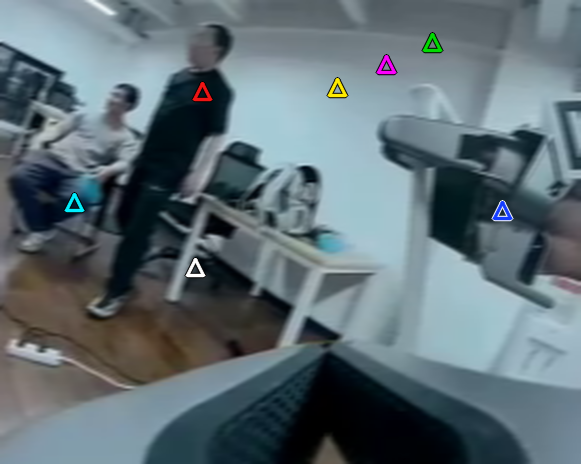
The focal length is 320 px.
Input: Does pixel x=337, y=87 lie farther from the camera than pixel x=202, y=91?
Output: Yes
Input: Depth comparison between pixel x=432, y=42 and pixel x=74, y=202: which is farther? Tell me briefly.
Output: The more distant is pixel x=432, y=42.
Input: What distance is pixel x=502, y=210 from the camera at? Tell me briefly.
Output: It's roughly 0.2 m from the lens.
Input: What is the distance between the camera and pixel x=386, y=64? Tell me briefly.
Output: Depth: 2.4 m.
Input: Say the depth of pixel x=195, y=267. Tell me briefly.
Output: 2.9 m, roughly.
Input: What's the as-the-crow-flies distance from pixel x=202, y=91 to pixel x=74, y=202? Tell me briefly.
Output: That's roughly 1.0 m.
